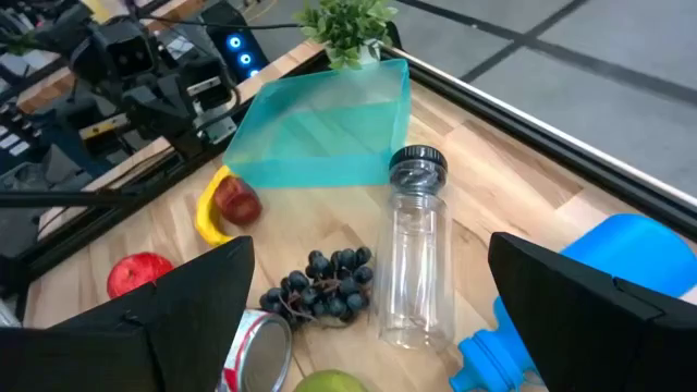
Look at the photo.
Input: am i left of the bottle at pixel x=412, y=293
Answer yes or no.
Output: Yes
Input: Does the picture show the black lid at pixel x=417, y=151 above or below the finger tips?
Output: Above
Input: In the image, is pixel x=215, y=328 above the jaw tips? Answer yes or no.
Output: No
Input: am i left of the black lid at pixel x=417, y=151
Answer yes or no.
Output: Yes
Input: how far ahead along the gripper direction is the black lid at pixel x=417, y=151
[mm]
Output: 286
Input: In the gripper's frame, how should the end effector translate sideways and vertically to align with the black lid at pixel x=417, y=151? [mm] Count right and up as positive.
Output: [66, -38]
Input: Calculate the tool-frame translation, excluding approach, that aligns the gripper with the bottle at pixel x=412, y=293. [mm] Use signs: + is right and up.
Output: [43, -127]
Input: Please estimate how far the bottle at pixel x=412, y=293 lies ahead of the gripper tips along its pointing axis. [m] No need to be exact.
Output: 0.15
